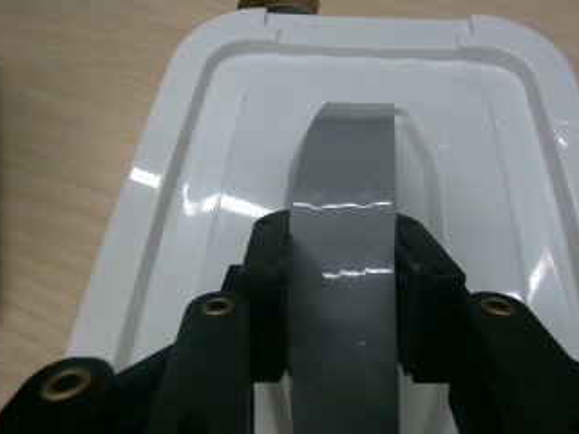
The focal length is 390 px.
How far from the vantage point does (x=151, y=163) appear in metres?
0.161

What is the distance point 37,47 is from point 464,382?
10.98 inches

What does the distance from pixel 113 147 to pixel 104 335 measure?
4.20 inches

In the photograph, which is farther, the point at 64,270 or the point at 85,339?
the point at 64,270

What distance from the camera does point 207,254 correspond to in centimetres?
13.6

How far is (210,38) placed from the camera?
181mm

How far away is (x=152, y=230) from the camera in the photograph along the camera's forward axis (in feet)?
0.495

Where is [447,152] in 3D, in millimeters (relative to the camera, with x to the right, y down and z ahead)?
(61, -25, 150)

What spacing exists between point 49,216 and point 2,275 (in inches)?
1.23

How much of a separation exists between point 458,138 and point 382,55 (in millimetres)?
52

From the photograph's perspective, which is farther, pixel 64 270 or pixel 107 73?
pixel 107 73

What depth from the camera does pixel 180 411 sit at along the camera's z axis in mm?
47

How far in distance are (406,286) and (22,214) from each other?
0.183 metres

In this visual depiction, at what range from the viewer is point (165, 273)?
0.487 feet

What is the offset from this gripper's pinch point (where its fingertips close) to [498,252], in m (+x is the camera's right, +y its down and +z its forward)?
(0.055, 0.005, 0.011)

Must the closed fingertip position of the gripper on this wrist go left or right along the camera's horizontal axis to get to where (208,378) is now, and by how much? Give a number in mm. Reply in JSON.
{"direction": "left", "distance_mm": 22}

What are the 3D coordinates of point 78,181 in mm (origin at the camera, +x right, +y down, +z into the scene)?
(-101, -17, 190)

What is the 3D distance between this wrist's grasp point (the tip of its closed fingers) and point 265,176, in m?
0.047

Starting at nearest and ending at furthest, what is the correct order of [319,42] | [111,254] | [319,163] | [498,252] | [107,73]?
[319,163], [498,252], [111,254], [319,42], [107,73]

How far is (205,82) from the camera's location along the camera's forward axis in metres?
0.173

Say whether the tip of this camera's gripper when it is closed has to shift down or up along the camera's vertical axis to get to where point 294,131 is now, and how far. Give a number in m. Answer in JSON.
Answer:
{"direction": "up", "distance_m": 0.042}

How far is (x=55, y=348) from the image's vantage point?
156mm

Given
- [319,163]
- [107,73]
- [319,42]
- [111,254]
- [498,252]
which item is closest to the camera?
[319,163]

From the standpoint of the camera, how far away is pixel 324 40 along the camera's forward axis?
0.580 ft

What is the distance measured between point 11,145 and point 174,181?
0.370 ft

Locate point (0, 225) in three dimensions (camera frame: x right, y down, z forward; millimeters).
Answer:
(-132, 4, 182)

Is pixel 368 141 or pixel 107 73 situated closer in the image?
pixel 368 141
